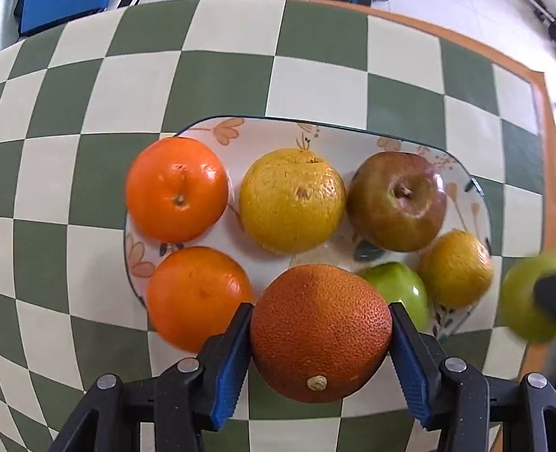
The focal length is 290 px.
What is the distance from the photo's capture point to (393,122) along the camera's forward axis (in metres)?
0.216

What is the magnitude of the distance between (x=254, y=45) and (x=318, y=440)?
34.8 cm

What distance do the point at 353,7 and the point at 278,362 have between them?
0.983 feet

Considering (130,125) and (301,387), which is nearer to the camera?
(301,387)

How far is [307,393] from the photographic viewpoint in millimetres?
91

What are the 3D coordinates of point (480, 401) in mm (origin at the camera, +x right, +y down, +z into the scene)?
(51, 46, 51)

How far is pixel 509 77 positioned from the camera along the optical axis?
22.9cm

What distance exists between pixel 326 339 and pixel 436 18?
161.4 centimetres

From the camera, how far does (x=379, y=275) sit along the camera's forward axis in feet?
0.544

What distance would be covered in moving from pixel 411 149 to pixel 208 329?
180 millimetres

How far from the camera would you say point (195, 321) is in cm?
14.4

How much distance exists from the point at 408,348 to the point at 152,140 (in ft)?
0.696

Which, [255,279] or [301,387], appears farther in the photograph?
[255,279]

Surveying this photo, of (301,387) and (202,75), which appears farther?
(202,75)

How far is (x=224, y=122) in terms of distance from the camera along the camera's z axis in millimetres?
181

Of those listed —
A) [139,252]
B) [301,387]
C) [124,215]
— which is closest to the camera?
[301,387]

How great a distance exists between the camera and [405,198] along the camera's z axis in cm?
15.1

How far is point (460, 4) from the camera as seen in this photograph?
1035mm

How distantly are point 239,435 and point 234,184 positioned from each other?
0.209 metres

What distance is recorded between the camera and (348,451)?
209 mm

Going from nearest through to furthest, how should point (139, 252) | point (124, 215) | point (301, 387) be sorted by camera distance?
point (301, 387) < point (139, 252) < point (124, 215)

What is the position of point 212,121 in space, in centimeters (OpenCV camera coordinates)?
(-4.4, -6.9, 18.0)

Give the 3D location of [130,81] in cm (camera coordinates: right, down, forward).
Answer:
(-12.9, -12.0, 20.0)
